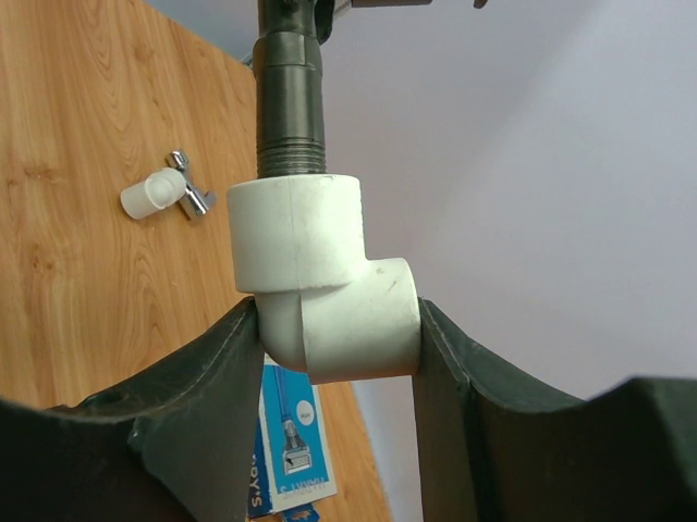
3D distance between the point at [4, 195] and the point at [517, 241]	58.2 centimeters.
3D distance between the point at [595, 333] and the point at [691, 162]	23.0 centimeters.
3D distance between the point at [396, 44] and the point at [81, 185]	54.3 centimeters.
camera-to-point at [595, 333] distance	58.8 centimeters.
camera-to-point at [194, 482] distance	7.7 centimeters.
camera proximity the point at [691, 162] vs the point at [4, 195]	The point at [4, 195].
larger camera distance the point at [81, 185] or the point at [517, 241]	The point at [517, 241].
